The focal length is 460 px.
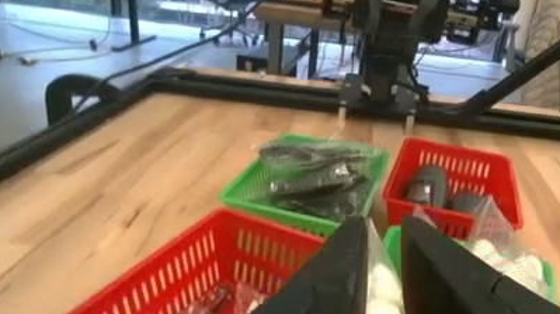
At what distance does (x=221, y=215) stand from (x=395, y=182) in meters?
0.159

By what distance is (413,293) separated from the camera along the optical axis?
0.087 metres

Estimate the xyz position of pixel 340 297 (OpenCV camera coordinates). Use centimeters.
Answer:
(0.9, 2.0, 6.5)

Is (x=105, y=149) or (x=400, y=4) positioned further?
(x=105, y=149)

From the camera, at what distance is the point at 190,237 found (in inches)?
12.43

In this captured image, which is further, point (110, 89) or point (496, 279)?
point (110, 89)

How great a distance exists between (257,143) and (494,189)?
0.301 metres

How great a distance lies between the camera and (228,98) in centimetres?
76.2

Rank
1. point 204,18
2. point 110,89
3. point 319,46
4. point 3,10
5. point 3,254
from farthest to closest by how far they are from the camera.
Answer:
point 3,10, point 204,18, point 319,46, point 110,89, point 3,254

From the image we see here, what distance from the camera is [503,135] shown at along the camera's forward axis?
679mm

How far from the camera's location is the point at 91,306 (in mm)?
253

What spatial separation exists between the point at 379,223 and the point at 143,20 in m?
4.893

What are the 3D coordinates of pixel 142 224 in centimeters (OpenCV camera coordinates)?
(-12.0, 6.0, 42.5)

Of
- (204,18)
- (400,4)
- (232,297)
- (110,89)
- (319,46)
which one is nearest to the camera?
(232,297)

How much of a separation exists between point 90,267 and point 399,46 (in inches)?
19.52

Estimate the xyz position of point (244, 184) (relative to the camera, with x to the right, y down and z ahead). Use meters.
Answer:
(-0.028, 0.023, 0.397)

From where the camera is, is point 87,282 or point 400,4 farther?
point 400,4

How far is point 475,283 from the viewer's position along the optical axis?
0.221 feet

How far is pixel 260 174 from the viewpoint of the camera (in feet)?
1.389

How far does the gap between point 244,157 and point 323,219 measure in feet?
0.808

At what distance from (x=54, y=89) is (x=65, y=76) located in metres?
0.024

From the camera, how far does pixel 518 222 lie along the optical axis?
13.27 inches

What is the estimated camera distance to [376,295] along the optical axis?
23.7cm
